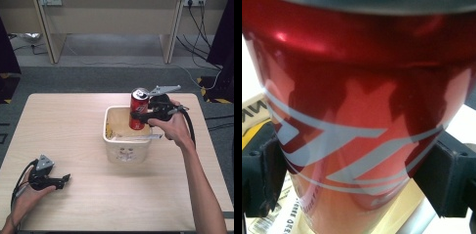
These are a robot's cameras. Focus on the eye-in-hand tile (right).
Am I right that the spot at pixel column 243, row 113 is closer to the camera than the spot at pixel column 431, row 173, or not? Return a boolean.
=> false
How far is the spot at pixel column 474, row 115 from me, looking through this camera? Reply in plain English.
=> About 0.366 m from the camera.
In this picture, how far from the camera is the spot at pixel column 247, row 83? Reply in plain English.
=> I'd say 0.384 m.
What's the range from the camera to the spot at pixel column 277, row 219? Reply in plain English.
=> Its depth is about 0.159 m.
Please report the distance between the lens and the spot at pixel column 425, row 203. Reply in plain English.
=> Around 0.116 m.
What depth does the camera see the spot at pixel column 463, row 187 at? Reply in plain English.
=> Estimated at 0.077 m.
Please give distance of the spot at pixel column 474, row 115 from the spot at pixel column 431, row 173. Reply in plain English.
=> Approximately 0.321 m.
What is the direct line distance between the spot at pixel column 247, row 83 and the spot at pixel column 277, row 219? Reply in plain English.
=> My estimate is 0.309 m.
